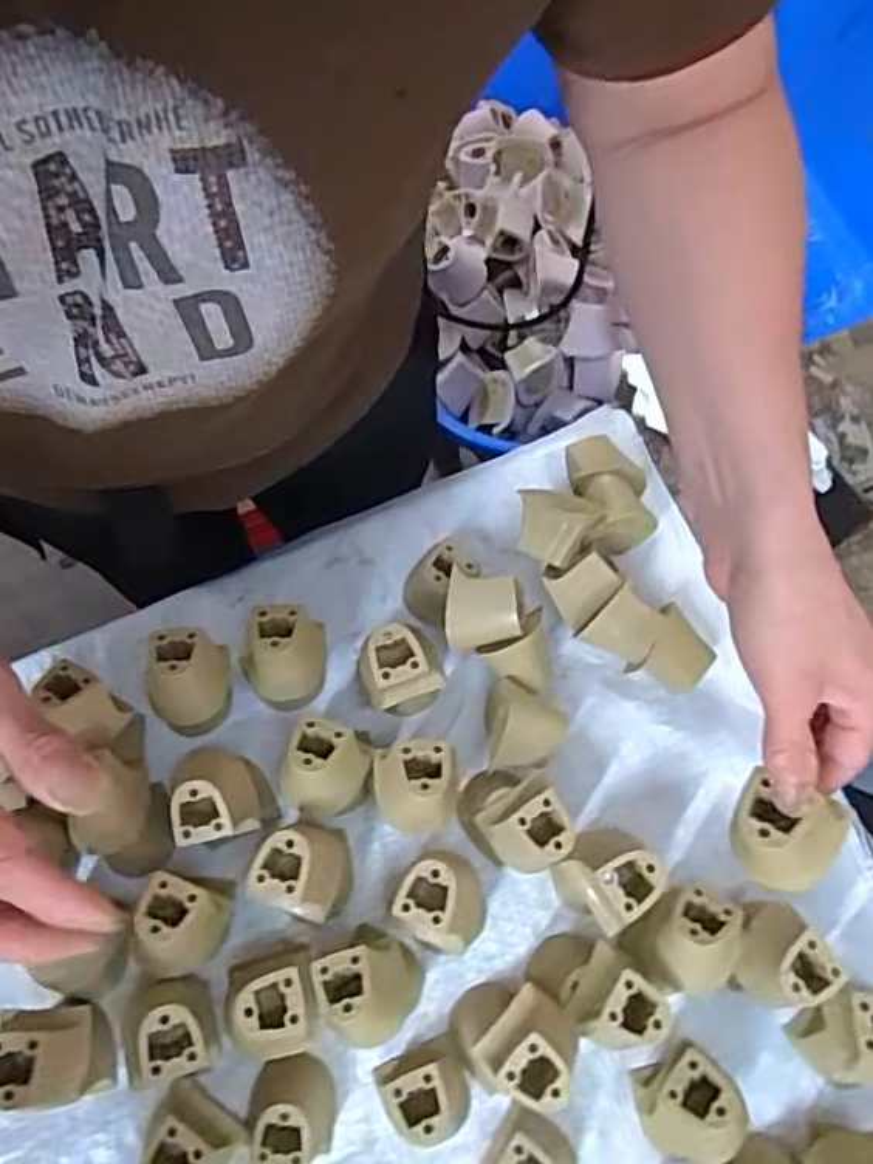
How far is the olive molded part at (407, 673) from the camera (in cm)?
49.3
